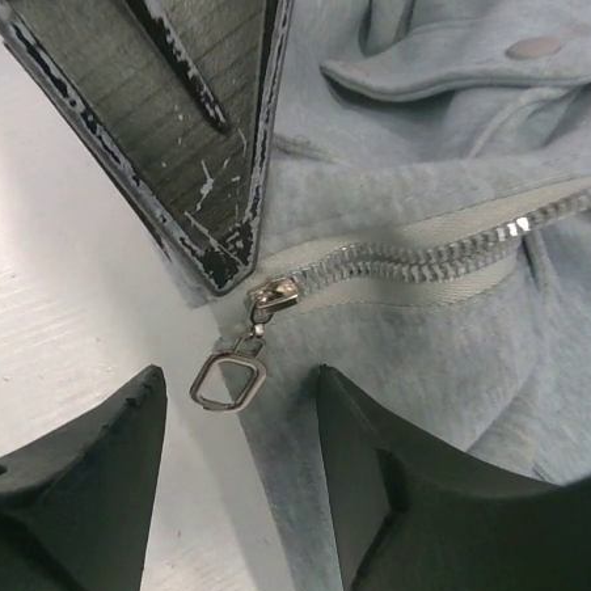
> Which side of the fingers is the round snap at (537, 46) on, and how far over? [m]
For the round snap at (537, 46): 0.092 m to the right.
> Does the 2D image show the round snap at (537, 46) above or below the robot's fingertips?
The round snap at (537, 46) appears above the robot's fingertips in the 2D image.
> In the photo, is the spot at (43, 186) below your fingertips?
No.
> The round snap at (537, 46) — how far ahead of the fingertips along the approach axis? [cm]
Roughly 8.4 cm ahead of the tips.
